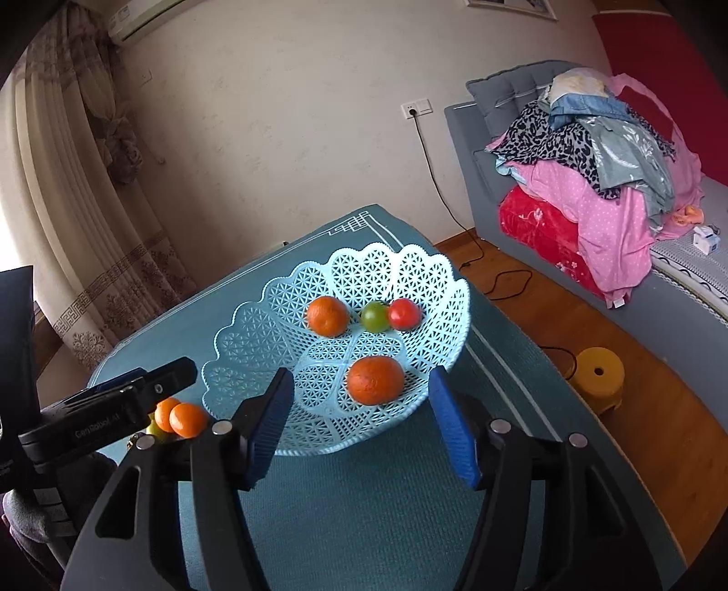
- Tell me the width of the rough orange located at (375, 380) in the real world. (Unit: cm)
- 3.8cm.
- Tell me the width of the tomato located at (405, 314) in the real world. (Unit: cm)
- 2.8cm.
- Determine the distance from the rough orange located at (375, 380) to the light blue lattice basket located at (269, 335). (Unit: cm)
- 14.1cm.
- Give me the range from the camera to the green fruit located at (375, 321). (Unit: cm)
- 24.2cm.
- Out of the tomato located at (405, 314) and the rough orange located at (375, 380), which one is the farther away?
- The tomato.
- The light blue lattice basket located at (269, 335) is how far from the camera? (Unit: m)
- 0.269m.
